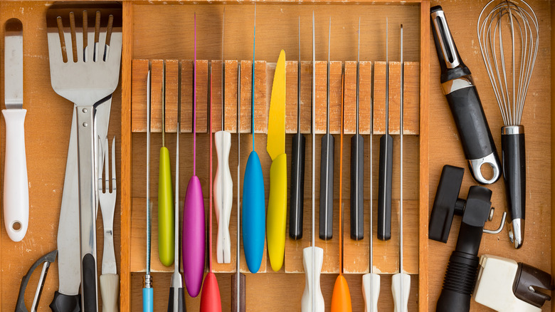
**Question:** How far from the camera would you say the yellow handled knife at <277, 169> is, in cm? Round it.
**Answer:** 65 centimeters

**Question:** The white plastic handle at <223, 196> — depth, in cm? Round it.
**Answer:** 64 centimeters

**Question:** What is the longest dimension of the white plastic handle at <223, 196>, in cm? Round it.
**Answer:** 13 centimeters

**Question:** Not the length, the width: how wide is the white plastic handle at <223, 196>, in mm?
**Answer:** 17 millimeters

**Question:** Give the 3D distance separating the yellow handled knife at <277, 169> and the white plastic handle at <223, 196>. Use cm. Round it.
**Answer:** 6 centimeters

